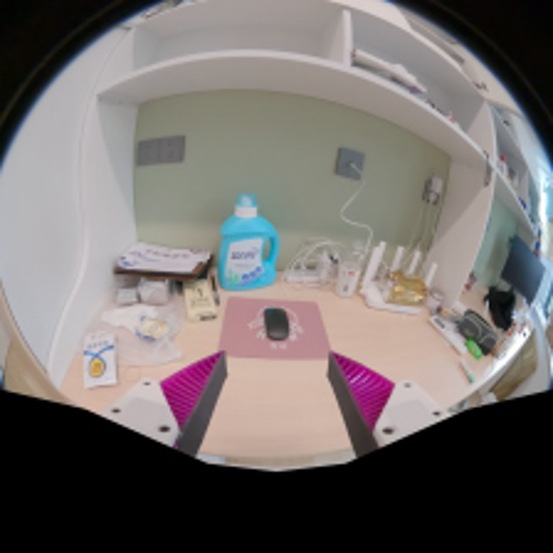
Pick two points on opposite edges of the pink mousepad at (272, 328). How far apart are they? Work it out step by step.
Real size ≈ 25.6 cm
Edge pixels: (224, 326), (325, 332)
Size in the image = sqrt((325 - 224)^2 + (332 - 326)^2) = 101 px
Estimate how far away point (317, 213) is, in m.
0.672
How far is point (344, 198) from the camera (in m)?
0.650
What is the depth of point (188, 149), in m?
0.533
